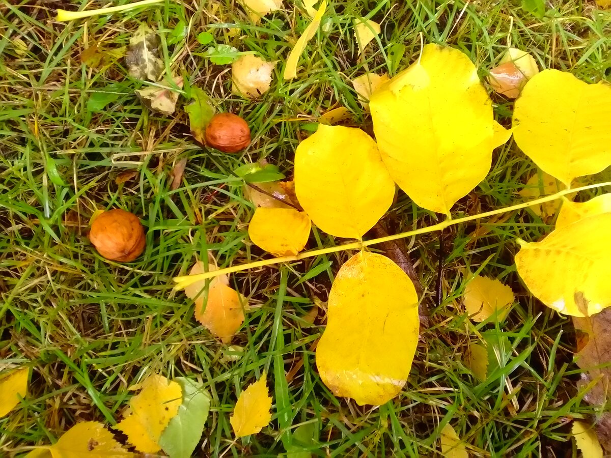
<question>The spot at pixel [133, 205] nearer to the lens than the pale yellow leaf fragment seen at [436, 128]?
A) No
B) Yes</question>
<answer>A) No</answer>
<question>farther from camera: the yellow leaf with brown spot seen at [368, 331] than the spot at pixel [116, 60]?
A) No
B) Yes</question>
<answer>A) No</answer>
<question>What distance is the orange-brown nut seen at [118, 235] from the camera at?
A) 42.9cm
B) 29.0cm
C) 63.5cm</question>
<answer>A) 42.9cm</answer>
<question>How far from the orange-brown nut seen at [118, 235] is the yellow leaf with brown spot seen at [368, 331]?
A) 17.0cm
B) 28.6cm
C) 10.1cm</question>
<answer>A) 17.0cm</answer>
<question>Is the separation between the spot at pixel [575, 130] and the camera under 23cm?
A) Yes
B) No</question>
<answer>B) No</answer>
